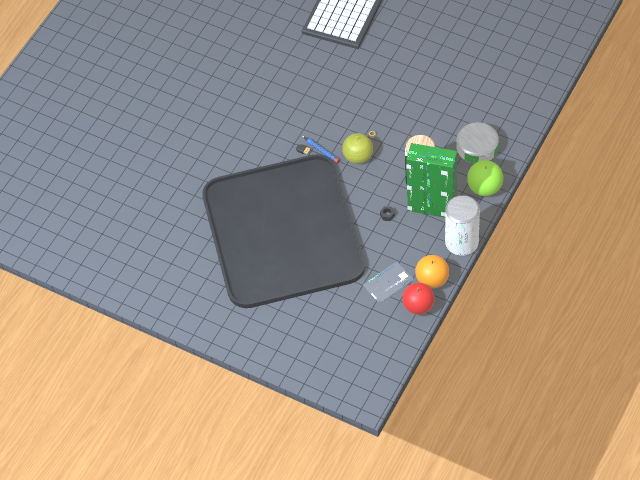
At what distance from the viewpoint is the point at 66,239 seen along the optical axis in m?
3.617

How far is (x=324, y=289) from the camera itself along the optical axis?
138.43 inches

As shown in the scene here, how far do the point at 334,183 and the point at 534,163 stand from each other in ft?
3.628

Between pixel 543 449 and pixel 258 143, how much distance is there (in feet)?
3.440

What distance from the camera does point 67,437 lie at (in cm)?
426.8

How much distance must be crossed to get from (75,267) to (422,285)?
694mm

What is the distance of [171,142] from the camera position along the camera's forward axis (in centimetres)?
373.4

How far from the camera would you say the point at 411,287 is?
3.448 meters

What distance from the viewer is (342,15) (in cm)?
387.5

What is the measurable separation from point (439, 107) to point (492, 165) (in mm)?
228

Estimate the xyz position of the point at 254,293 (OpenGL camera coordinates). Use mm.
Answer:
(-128, -104, -3519)

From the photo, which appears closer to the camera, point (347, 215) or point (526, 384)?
point (347, 215)

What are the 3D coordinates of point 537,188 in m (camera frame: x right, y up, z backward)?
(0.552, 0.131, -4.581)

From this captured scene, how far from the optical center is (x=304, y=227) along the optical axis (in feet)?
11.801

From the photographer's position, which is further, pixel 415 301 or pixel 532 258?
pixel 532 258

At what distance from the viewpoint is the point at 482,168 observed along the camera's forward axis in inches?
140.72

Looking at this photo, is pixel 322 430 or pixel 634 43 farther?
pixel 634 43
